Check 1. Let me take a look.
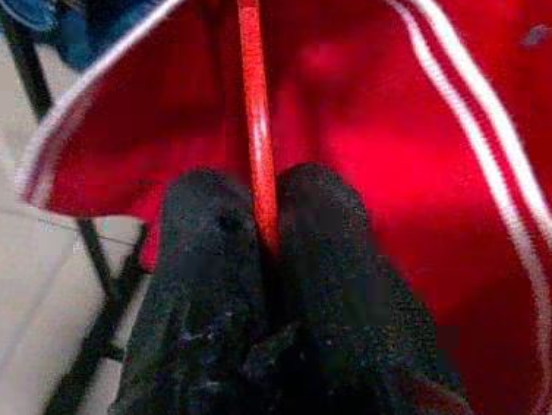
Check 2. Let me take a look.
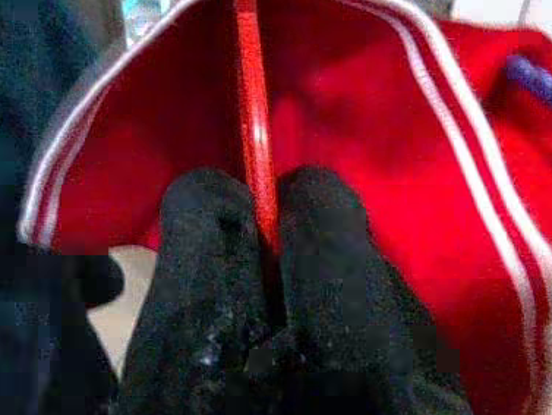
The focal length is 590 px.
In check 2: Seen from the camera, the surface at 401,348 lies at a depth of 6.3 centimetres.
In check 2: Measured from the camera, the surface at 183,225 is 7.7 centimetres away.
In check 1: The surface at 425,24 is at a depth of 11.1 centimetres.
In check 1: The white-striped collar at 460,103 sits 11.7 centimetres from the camera.
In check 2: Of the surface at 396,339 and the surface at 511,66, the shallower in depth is the surface at 396,339.
